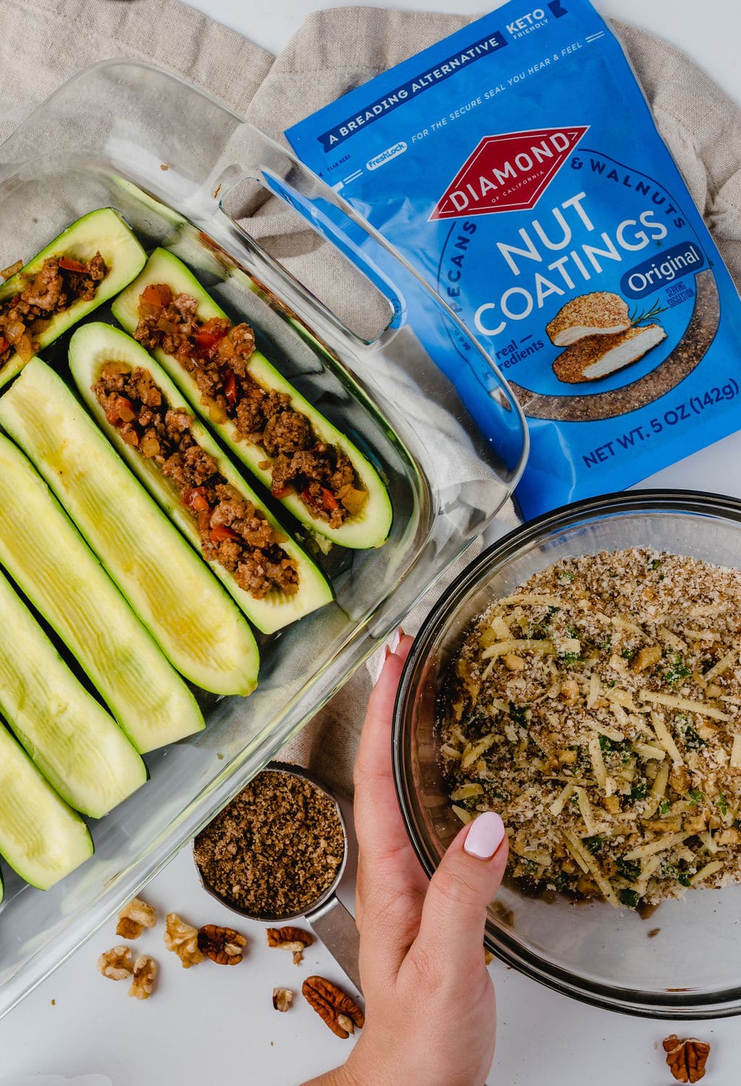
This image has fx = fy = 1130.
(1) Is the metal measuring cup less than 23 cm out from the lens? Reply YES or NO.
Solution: NO
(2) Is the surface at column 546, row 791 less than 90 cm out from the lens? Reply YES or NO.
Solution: YES
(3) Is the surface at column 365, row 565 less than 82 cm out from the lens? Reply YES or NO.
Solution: YES
